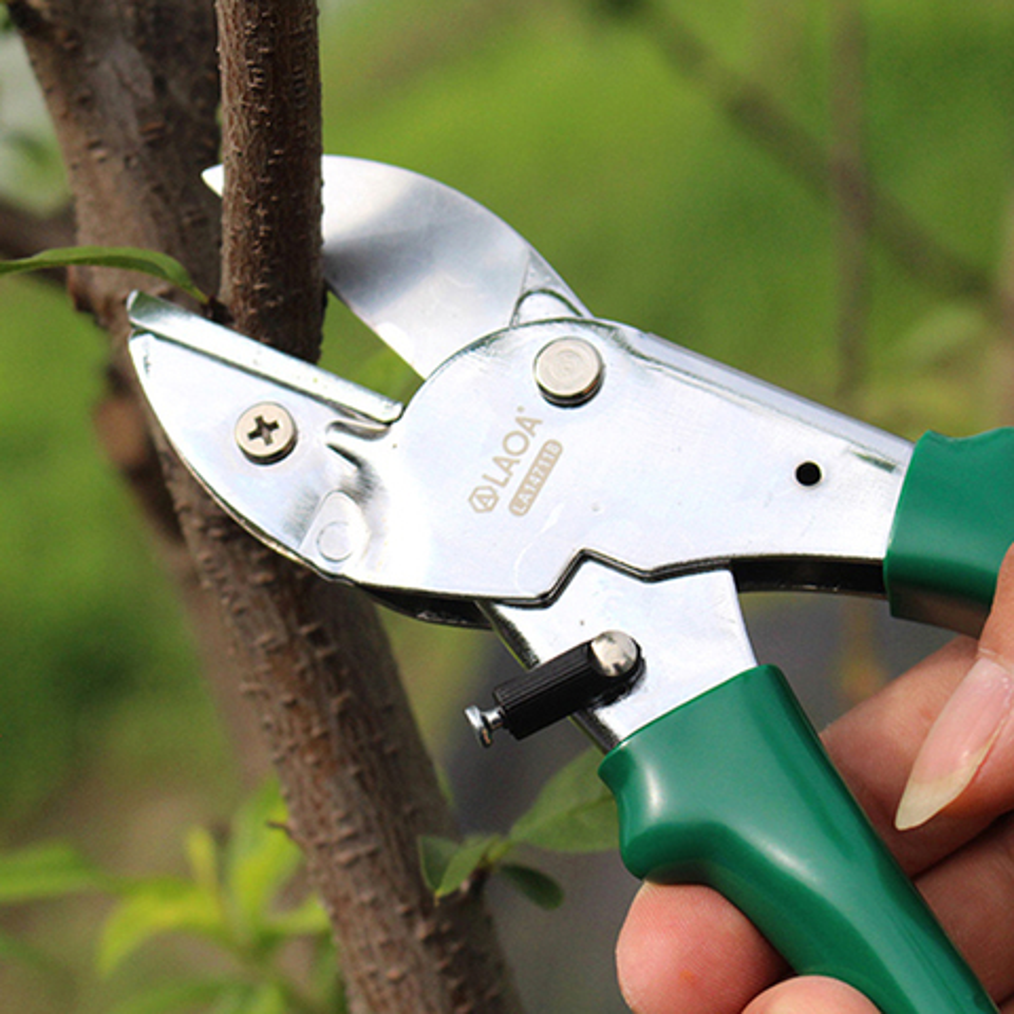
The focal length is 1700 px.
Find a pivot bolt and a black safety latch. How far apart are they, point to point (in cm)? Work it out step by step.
Pivot bolt: at (569, 372), depth ≈ 21.1 cm
Black safety latch: at (560, 687), depth ≈ 19.7 cm
Difference in the image plane ≈ 3.7 cm
Depth difference = 21.1 − 19.7 = 1.4 cm
Straight-line distance = √(difference in the image plane² + depth difference²) = √(3.7² + 1.4²) = 4.0 cm
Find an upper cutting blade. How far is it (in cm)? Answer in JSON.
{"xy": [425, 263], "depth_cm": 22.3}
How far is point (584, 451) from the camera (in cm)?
21.0
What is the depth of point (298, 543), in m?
0.20
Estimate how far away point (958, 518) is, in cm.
20.1
